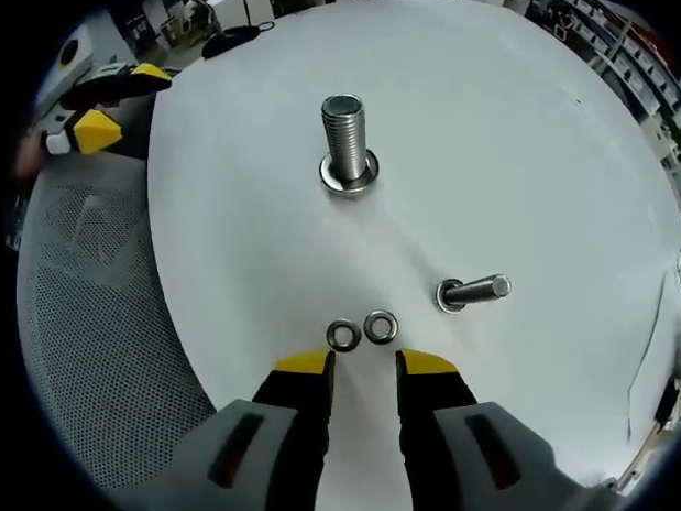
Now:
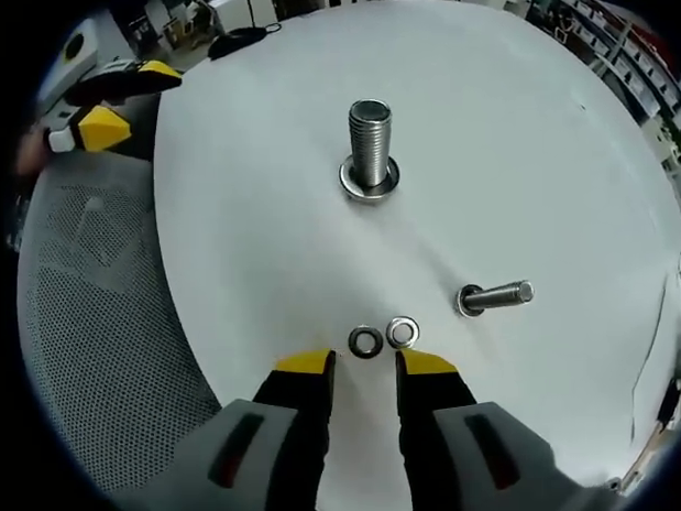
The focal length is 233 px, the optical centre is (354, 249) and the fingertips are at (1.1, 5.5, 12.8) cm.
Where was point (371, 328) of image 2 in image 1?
[349, 322]
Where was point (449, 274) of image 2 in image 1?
[430, 269]
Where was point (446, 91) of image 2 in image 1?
[435, 86]
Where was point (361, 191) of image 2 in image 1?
[340, 185]
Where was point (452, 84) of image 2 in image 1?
[443, 78]
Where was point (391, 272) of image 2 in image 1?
[370, 266]
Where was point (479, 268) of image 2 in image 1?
[462, 261]
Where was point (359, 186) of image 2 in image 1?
[338, 180]
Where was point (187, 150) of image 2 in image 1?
[180, 149]
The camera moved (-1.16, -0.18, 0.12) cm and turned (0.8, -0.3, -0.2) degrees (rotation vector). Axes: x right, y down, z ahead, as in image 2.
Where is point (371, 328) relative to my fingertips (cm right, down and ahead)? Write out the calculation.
Same point in image 1: (349, 322)
Lens distortion: small
With the camera's turn undone = (349, 322) rotated by (-0.8, 0.3, 0.2) degrees = (350, 326)
Disparity in x = 350 - 371 = -21 px
Pixels from centre = 350 - 354 = -4 px
Depth = (focal length × move right - pixels from centre × move ahead) / disparity = (233 × (-1.16) - (-4) × 0.12) / (-21) = (-270.28 - (-0.48)) / (-21) = -269.8 / (-21) = 12.8 cm
Right of the camera ≈ 1.0 cm
Down from the camera ≈ 4.6 cm
From the fingertips = (right, down, depth) - fingertips = (1.0, 4.6, 12.8) - (1.1, 5.5, 12.8) = (-0.1, -0.9, 0.0) cm
Would the fingertips close on that exact spot? yes
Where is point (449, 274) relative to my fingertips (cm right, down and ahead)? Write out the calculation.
Same point in image 1: (430, 269)
Lens distortion: too large to triangulate
Depth by eye ≈ 13.5 cm
Right of the camera ≈ 5.9 cm
Down from the camera ≈ 1.6 cm
From the fingertips = (right, down, depth) - fingertips = (5.9, 1.6, 13.5) - (1.1, 5.5, 12.8) = (4.8, -3.9, 0.7) cm
Would the fingertips close on that exact spot? no
